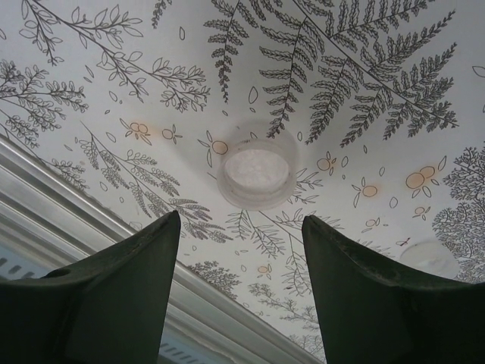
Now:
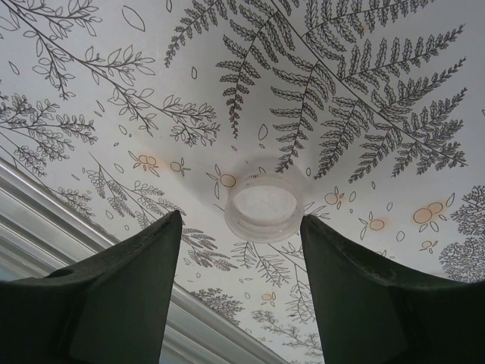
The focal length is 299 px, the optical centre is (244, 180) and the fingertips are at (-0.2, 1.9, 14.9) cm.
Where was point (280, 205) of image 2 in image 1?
[272, 172]
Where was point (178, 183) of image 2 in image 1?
[170, 151]
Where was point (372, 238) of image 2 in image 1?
[365, 205]
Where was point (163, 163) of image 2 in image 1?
[155, 130]
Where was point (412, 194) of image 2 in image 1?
[404, 158]
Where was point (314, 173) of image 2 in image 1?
[306, 137]
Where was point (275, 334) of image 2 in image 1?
[272, 308]
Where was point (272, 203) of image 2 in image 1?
[265, 170]
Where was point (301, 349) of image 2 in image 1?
[298, 323]
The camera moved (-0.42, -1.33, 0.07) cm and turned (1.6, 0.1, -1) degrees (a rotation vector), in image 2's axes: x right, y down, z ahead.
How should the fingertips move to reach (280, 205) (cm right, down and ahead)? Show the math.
Match in image 1: (272, 172)
Lens distortion: small
With the camera's turn undone = (272, 172) rotated by (-1.6, -0.1, 1) degrees = (272, 181)
Disparity in y = 181 - 205 = -24 px
Pixels from centre = 181 - 180 = 1 px
Depth = (focal length * move down - pixels from centre * move ahead) / disparity = (299 * (-1.33) - 1 * 0.07) / (-24) = (-397.67 - 0.07) / (-24) = -397.74 / (-24) = 16.6 cm
Right of the camera = (x - centre x) * depth / focal length = (280 - 244) * 16.6 / 299 = 2.0 cm
Down from the camera = (y - centre y) * depth / focal length = (205 - 180) * 16.6 / 299 = 1.4 cm
From the fingertips = (right, down, depth) - fingertips = (2.0, 1.4, 16.6) - (-0.2, 1.9, 14.9) = (2.2, -0.5, 1.7) cm
Would closing now pinch that exact spot? maybe
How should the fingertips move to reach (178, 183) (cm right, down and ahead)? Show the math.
Match in image 1: (170, 151)
Lens distortion: small
With the camera's turn undone = (170, 151) rotated by (-1.6, -0.1, 1) degrees = (170, 158)
Disparity in y = 158 - 183 = -25 px
Pixels from centre = 158 - 180 = -22 px
Depth = (focal length * move down - pixels from centre * move ahead) / disparity = (299 * (-1.33) - (-22) * 0.07) / (-25) = (-397.67 - (-1.54)) / (-25) = -396.13 / (-25) = 15.8 cm
Right of the camera = (x - centre x) * depth / focal length = (178 - 244) * 15.8 / 299 = -3.5 cm
Down from the camera = (y - centre y) * depth / focal length = (183 - 180) * 15.8 / 299 = 0.2 cm
From the fingertips = (right, down, depth) - fingertips = (-3.5, 0.2, 15.8) - (-0.2, 1.9, 14.9) = (-3.3, -1.7, 0.9) cm
Would closing now pinch that exact spot? no
